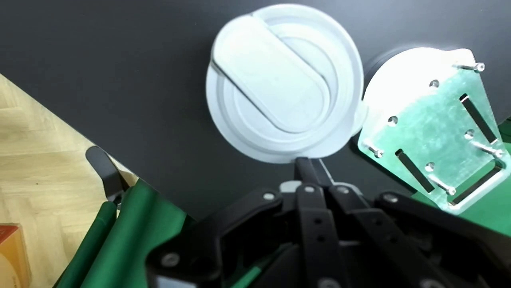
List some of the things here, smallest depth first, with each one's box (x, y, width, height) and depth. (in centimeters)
- white lidded cup: [206, 4, 160, 159], 15.3 cm
- metal plate with screws: [358, 61, 153, 153], 42.0 cm
- green fabric: [412, 143, 99, 93], 49.8 cm
- green fabric: [57, 202, 60, 86], 54.2 cm
- green fabric: [82, 180, 104, 108], 65.6 cm
- orange box: [0, 224, 30, 64], 119.4 cm

